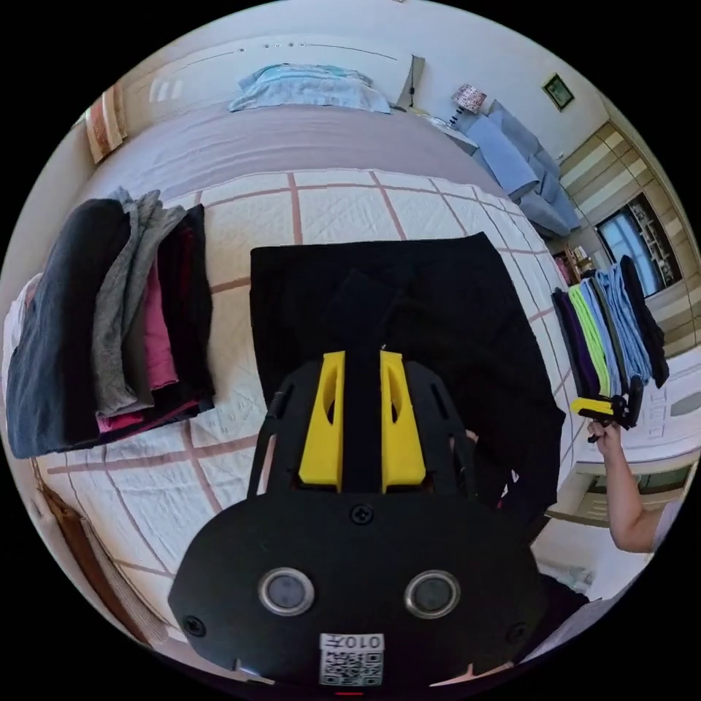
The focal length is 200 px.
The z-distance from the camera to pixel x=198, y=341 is 171 mm.
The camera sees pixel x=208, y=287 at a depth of 201 mm.
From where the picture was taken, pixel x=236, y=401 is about 188 mm away.
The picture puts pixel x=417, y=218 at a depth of 312 mm.
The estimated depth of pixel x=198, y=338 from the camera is 175 mm.
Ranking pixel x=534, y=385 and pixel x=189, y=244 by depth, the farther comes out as pixel x=534, y=385.
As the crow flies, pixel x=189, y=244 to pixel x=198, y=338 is 138 mm.
